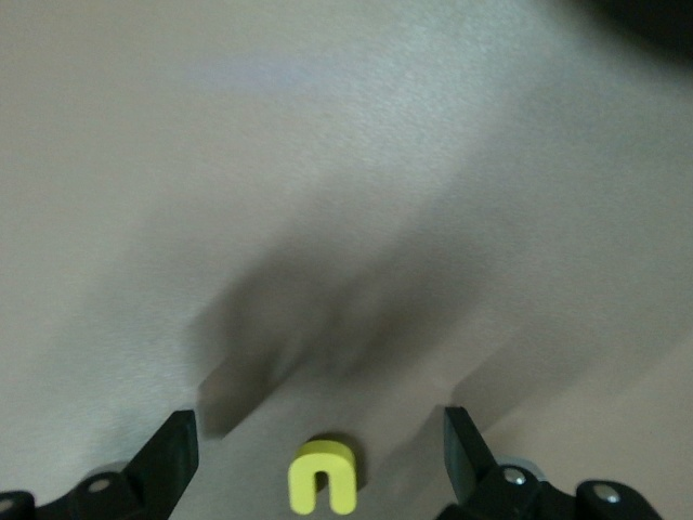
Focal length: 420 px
Measured at the fingertips, my distance to the small yellow n-shaped letter located at (330, 457) is 2.1 centimeters.
